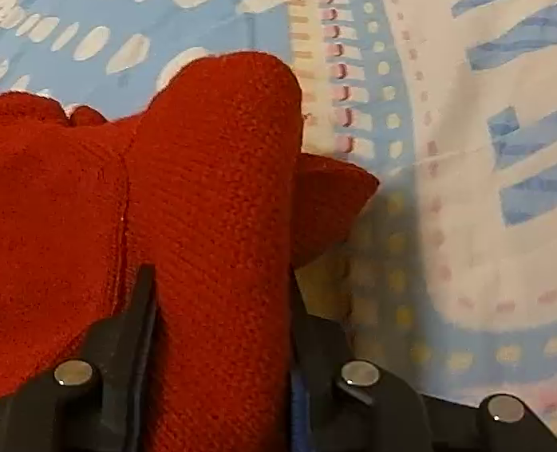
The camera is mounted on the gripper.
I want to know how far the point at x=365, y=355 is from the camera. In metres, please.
Around 0.132 metres
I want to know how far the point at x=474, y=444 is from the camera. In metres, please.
Around 0.075 metres
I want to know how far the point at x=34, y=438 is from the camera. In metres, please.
Around 0.066 metres
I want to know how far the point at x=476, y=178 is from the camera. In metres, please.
Around 0.141 metres
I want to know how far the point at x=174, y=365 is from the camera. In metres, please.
Around 0.097 metres
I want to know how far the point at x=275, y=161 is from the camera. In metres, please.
Around 0.110 metres
